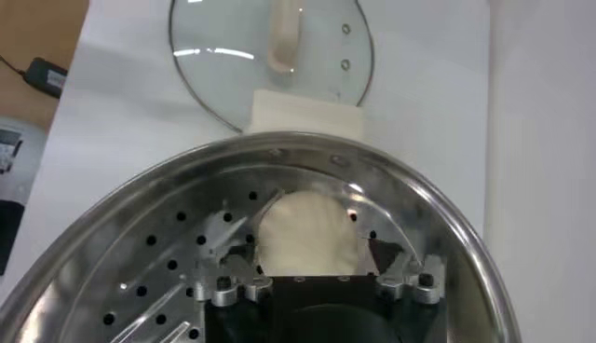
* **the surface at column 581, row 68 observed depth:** 393 mm
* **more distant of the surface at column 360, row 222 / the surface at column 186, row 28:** the surface at column 186, row 28
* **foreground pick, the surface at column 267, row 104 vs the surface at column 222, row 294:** the surface at column 222, row 294
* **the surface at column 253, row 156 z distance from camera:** 229 mm
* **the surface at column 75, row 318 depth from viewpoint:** 185 mm
